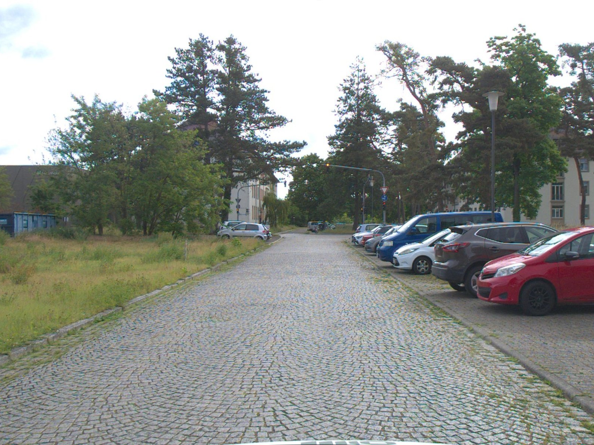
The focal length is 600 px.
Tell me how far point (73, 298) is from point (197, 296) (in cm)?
277

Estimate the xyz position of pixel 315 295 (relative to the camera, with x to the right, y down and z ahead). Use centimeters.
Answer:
(41, 151, 1298)

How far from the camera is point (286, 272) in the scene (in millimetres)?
19258

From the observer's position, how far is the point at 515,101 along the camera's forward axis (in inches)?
2082

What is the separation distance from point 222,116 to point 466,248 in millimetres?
52087

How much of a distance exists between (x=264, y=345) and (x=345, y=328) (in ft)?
5.42

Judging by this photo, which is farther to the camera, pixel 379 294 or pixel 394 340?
pixel 379 294

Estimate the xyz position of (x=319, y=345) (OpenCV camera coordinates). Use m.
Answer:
(0.28, 1.50, 7.67)

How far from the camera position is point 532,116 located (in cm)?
5456

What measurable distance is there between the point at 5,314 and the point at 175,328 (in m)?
2.84

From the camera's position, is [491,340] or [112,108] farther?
[112,108]

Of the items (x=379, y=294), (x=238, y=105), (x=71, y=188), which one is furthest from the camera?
(x=238, y=105)

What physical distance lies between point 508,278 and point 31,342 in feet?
25.0

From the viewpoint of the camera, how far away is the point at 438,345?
7.76 m

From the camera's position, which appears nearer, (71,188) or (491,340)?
(491,340)

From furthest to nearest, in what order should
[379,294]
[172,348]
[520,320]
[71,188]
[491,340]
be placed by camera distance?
[71,188] → [379,294] → [520,320] → [491,340] → [172,348]

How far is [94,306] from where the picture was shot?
1081 cm

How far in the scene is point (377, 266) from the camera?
23629mm

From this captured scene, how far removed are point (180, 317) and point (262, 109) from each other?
2234 inches

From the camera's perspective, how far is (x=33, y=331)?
8.46m

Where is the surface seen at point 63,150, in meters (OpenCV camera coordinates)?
(-17.30, -5.09, 45.04)

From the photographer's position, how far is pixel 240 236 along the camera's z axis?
124ft

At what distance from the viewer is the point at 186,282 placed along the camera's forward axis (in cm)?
1664
